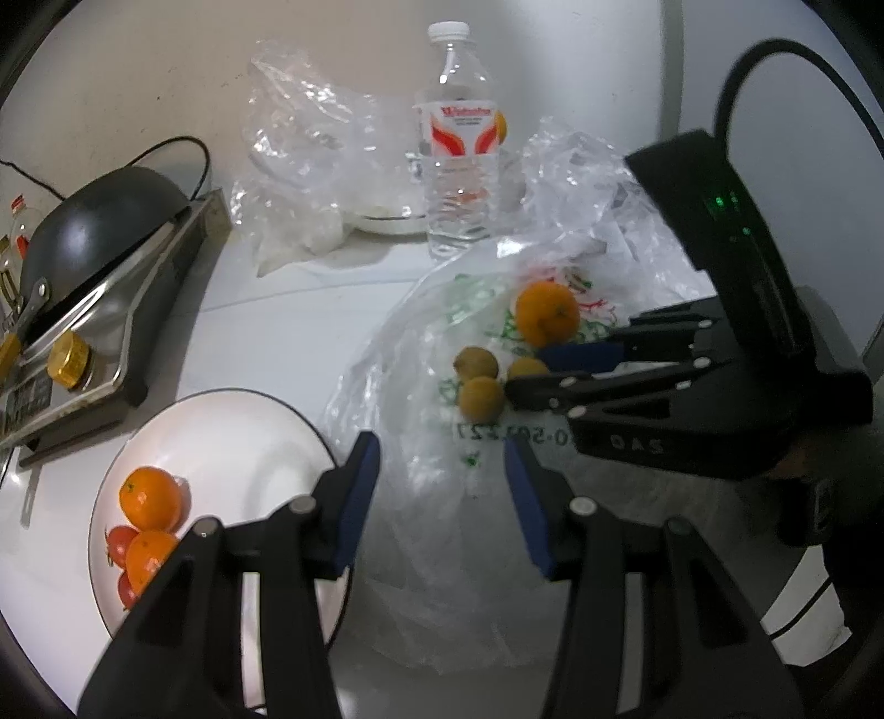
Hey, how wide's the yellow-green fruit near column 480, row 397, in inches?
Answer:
~1.0 in
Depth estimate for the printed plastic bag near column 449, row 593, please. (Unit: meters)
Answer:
~0.121 m
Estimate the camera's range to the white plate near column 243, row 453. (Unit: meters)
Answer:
~0.164 m
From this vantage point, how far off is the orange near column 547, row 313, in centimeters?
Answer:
~20.2 cm
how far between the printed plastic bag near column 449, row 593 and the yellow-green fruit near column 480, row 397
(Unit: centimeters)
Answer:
~9.9 cm
